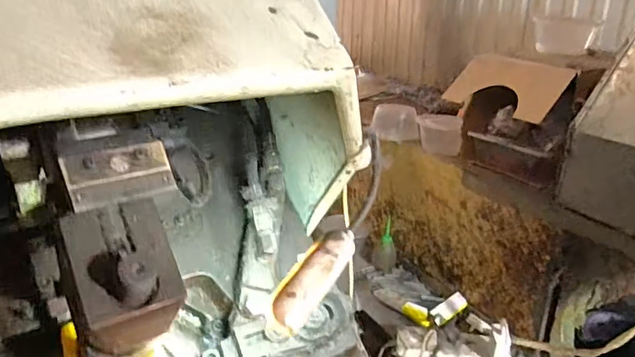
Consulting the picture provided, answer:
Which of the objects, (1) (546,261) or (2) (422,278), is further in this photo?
(2) (422,278)

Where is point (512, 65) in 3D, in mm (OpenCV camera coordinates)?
(385, -223, 961)

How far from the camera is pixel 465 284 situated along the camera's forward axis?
1.197 metres

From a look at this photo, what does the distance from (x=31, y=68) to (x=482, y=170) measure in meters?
1.001

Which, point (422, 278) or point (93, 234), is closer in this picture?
point (93, 234)

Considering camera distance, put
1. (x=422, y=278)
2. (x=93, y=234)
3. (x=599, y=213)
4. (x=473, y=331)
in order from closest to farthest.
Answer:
(x=93, y=234) → (x=599, y=213) → (x=473, y=331) → (x=422, y=278)

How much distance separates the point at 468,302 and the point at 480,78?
1.776ft

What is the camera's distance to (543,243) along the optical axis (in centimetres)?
98.0

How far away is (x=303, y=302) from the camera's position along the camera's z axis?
271 mm

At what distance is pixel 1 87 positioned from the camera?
0.221 metres

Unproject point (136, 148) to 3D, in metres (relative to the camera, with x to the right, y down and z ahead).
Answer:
(-0.100, -0.016, 0.268)

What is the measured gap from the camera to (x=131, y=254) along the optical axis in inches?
9.69

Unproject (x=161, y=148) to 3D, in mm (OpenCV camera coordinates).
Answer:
(-88, -17, 276)

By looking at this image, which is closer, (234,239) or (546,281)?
(234,239)

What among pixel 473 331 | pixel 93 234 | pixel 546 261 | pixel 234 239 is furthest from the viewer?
pixel 473 331

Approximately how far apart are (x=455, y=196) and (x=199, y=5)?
96.1 centimetres

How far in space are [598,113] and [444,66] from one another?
4.415 feet

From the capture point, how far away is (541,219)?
38.51 inches

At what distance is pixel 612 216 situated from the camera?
2.762 ft

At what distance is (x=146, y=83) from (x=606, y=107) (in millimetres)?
815

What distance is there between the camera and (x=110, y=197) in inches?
9.95

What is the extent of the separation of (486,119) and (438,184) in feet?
0.625

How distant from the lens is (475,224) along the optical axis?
111.6 cm
